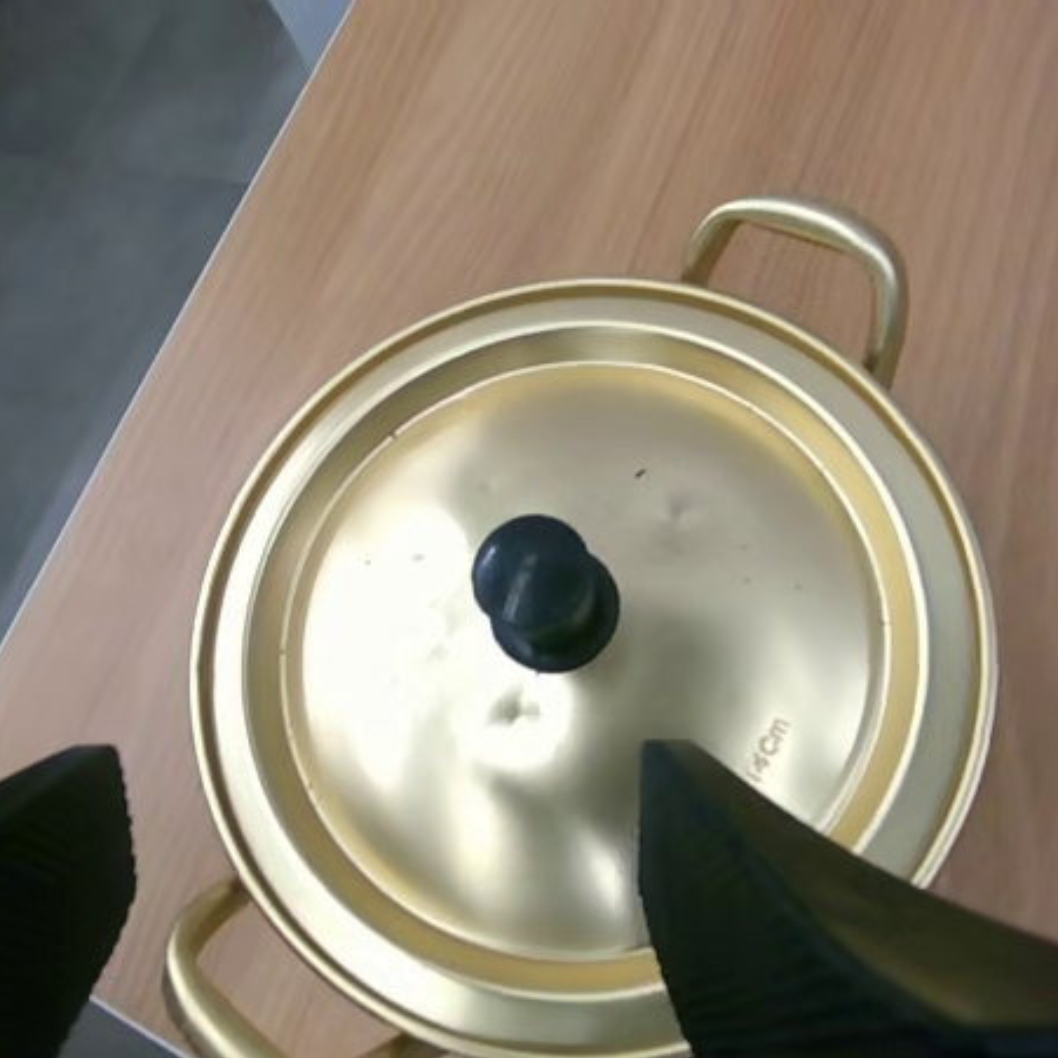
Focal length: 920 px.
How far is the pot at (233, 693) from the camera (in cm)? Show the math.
True size ≈ 16.9 cm
Edges: (212, 816), (973, 533)
Size in pixels = √((973 - 212)² + (816 - 533)²) = 812 px
Depth = focal length · true size / size in pixels = 920 · 16.9 / 812 = 19.1 cm
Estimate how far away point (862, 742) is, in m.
0.172
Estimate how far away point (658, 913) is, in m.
0.106
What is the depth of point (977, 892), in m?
0.220
